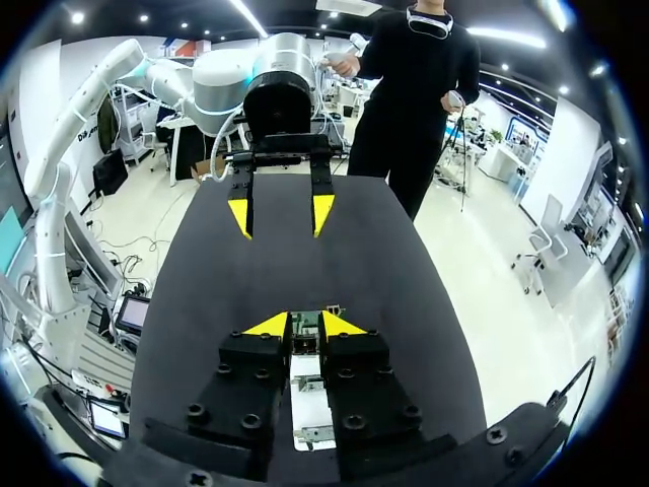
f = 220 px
Can you tell how far the spot at (171, 226) is from the camera?
The depth is 1598 mm.
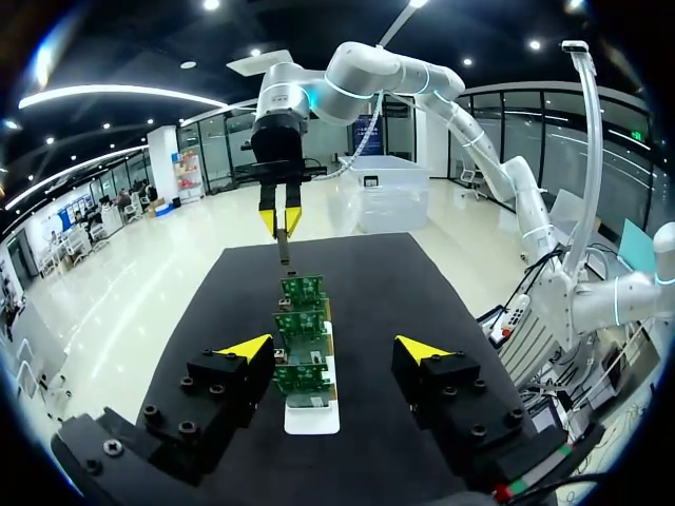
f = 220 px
Can you tell how far the spot at (437, 211) is from the camera?
The depth is 3394 mm.
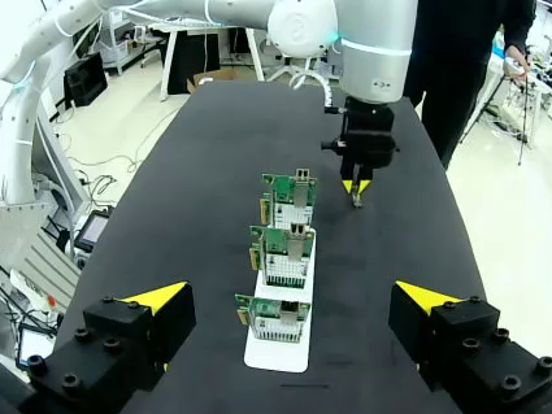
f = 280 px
Can you tell how far the spot at (396, 397) is from the camera?
The depth is 261 mm.
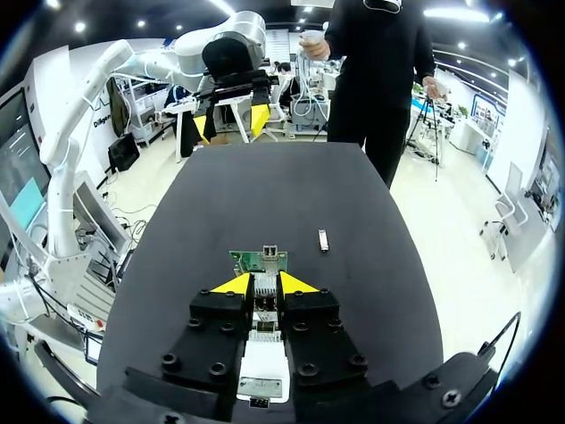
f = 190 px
Can you tell how far the spot at (239, 320) is from the camera?
The depth is 73 mm.
